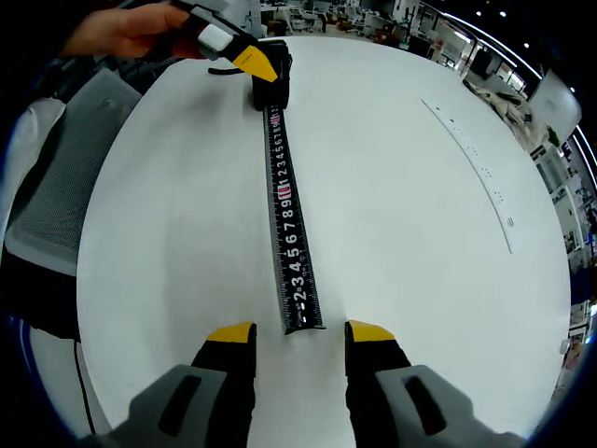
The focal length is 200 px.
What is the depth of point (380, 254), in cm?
14.8
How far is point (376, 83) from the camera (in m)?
0.261
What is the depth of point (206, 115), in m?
0.211
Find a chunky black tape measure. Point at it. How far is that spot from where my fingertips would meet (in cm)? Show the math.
Where the fingertips would meet: at (307, 320), depth ≈ 12.5 cm
Chunky black tape measure: at (297, 291), depth ≈ 12.2 cm
Forward = object depth − fingertip depth = 12.2 − 12.5 = -0.3 cm
Right of the fingertips ≈ -0.7 cm
Down from the fingertips ≈ -2.3 cm
Total distance = √(forward² + right² + down²) = √((-0.3)² + (-0.7)² + (-2.3)²) = 2.4 cm
